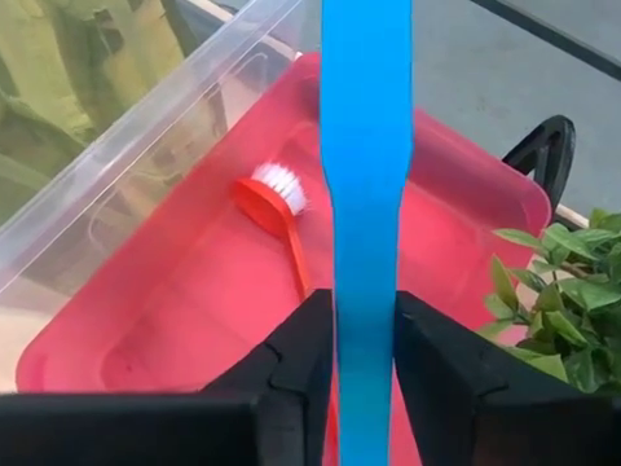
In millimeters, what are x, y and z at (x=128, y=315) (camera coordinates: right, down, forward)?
(-113, 51, 262)

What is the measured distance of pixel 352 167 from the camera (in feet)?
0.28

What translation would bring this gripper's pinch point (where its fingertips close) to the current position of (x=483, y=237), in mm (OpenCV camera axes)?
(122, -15, 215)

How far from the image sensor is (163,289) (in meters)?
0.28

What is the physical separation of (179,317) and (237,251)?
2.25 inches

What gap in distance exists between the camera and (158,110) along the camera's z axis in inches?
6.11

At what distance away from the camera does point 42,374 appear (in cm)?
19.7

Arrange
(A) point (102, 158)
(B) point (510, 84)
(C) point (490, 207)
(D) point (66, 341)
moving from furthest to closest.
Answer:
1. (B) point (510, 84)
2. (C) point (490, 207)
3. (D) point (66, 341)
4. (A) point (102, 158)

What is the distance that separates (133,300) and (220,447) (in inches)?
9.69

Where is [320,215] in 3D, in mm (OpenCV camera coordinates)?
(7, -13, 308)

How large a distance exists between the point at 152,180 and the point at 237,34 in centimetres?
7.8

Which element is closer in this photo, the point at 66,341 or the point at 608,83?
the point at 66,341

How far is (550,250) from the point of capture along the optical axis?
197 millimetres

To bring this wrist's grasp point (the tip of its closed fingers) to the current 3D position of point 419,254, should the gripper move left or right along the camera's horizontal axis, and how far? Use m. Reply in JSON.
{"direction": "right", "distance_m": 0.069}

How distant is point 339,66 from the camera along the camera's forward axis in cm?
7.9

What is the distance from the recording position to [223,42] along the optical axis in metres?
0.17

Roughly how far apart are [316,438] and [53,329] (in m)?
0.18

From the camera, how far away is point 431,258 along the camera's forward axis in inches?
12.33

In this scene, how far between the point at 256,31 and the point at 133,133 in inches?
2.64

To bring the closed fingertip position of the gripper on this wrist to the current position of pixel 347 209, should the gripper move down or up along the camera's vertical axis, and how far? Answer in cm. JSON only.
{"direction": "up", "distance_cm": 2.4}

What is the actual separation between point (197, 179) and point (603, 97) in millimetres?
1734

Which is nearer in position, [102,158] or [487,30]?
[102,158]

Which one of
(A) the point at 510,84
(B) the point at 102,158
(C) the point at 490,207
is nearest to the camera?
(B) the point at 102,158

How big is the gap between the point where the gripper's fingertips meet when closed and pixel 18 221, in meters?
0.11

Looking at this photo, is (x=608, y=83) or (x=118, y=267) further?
(x=608, y=83)

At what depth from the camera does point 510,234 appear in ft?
0.74

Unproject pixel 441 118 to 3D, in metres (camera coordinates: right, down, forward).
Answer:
(0.431, -0.375, 1.359)
